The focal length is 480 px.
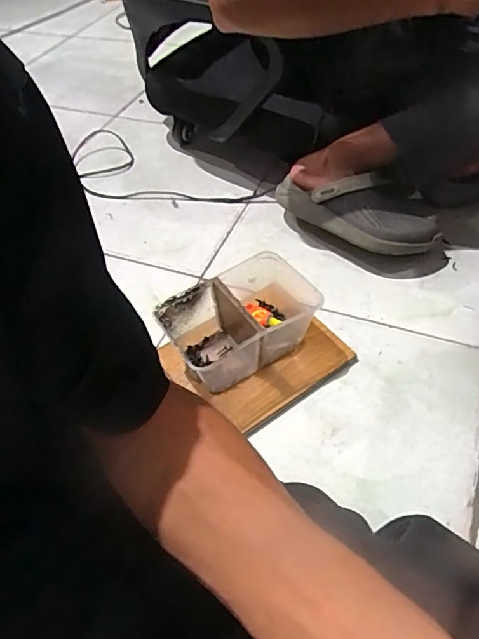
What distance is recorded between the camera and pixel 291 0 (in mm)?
524

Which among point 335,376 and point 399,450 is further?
point 335,376

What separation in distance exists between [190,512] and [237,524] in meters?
0.03

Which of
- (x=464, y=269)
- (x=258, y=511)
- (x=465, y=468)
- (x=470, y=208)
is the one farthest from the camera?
(x=470, y=208)

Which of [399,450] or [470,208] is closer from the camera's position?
[399,450]

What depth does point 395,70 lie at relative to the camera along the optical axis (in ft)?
2.23

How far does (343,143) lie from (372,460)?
0.44m

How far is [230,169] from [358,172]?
0.26 meters

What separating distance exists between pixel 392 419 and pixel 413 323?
0.474 ft

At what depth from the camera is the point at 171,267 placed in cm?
71.9

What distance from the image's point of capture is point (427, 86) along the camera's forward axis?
0.68 metres

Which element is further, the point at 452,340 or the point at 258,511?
the point at 452,340

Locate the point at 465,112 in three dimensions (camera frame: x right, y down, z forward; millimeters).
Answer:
(322, -295, 685)

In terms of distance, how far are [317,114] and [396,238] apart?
0.752ft

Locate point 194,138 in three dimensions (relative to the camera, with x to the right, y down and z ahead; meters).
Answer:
(-0.086, -0.342, 0.908)

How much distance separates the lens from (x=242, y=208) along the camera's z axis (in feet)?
2.62

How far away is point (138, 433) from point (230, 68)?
69.5 centimetres

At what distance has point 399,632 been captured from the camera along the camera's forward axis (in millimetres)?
183

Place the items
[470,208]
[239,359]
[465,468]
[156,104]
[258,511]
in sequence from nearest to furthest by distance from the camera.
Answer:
[258,511] → [465,468] → [239,359] → [470,208] → [156,104]

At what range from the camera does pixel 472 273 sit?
67.5 cm

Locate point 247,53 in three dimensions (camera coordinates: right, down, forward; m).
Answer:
(0.014, -0.454, 0.820)

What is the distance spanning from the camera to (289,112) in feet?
2.44

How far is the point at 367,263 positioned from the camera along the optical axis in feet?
2.28
